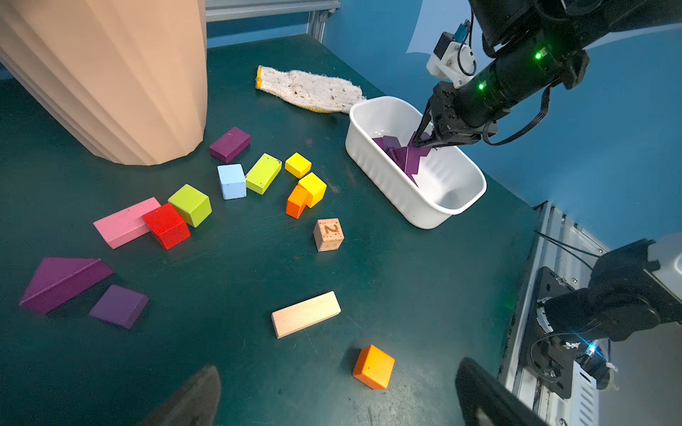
Query: How far do the arm's fingertips sit from the orange cube located at column 373, row 371? No need to be exact. Say it as you would aloud.
Result: Seventeen centimetres
Query: the move, not forward, that aims the claw at the purple cube located at column 226, row 148? No need to be exact. Say it as you would aloud.
Result: Left: sixteen centimetres and up: three centimetres
Query: How much do the fingers need to go left or right to get in line with the white storage bin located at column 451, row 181? No need to be exact. Say it as you would aloud.
Result: Right: twenty-two centimetres
Query: What's the sideways correction so the jaws line up with the numbered wooden cube located at column 328, row 233? No need to be exact. Say it as you would aloud.
Result: Left: one centimetre
